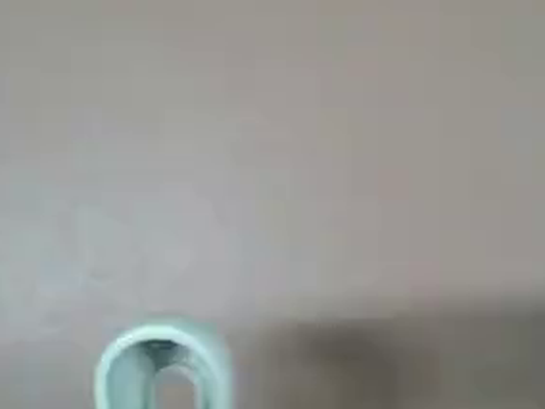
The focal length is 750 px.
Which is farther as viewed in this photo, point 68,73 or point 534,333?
point 68,73

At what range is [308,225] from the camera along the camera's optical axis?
0.259m

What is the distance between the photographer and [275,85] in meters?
0.266

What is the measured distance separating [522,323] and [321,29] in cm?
12.4

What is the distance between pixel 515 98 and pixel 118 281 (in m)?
0.152

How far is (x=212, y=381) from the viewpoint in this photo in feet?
0.526

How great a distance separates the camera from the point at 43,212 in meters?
0.266

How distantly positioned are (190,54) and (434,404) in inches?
5.85

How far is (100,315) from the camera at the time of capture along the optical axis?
26.0 cm

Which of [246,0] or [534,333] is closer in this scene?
[534,333]

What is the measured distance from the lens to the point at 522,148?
0.845 feet

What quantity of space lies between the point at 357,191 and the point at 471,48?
6.4 cm

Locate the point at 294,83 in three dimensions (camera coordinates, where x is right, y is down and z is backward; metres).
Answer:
(0.008, -0.042, -0.266)

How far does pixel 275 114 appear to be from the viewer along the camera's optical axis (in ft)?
0.869

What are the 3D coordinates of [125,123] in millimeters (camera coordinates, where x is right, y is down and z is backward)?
(-52, -28, -268)

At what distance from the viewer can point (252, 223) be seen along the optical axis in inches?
10.25

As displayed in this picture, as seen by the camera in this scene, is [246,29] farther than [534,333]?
Yes

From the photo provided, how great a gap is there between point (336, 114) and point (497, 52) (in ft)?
0.197

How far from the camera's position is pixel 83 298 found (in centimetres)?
26.1

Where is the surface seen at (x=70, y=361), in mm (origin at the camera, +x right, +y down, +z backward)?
(-71, 55, -258)

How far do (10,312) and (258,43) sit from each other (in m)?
0.129
